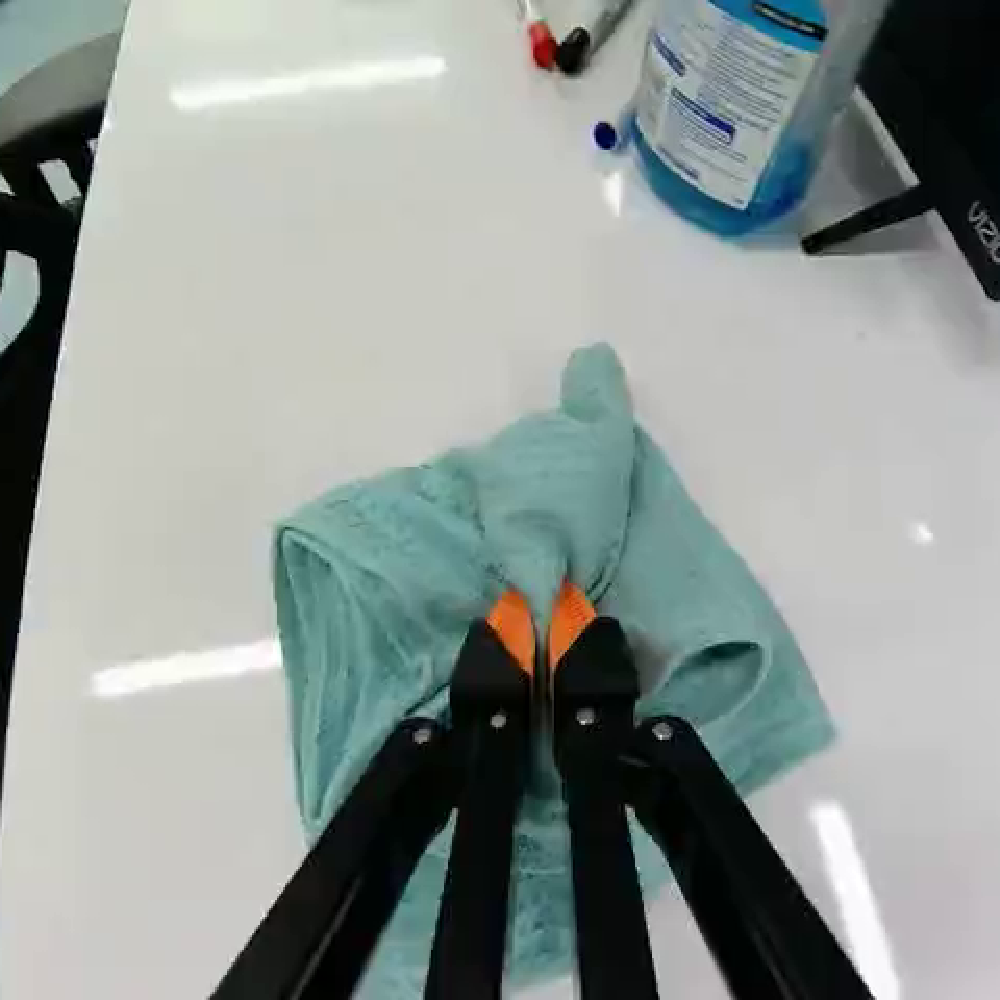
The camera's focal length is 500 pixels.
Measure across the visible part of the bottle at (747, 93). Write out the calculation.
True size ≈ 9.8 cm
Endpoints: (646, 51), (827, 127)
Apparent size = √((827 - 646)² + (127 - 51)²) = 196 px
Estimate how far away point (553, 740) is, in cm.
13.9
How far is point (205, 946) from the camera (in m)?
0.17
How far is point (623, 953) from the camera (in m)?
0.08
